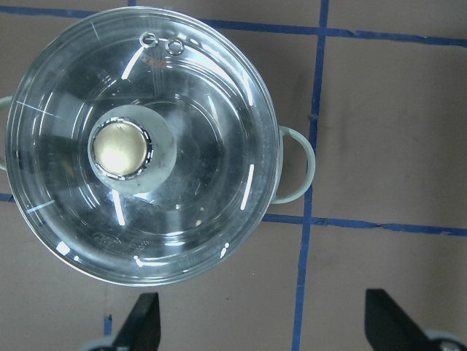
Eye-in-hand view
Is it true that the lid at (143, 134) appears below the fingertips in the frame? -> no
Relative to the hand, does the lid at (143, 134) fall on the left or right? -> left
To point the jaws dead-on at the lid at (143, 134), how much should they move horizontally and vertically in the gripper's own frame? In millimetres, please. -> left 77 millimetres / up 77 millimetres
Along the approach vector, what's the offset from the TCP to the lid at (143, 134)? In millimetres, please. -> about 88 millimetres
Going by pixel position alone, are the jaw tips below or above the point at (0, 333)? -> above
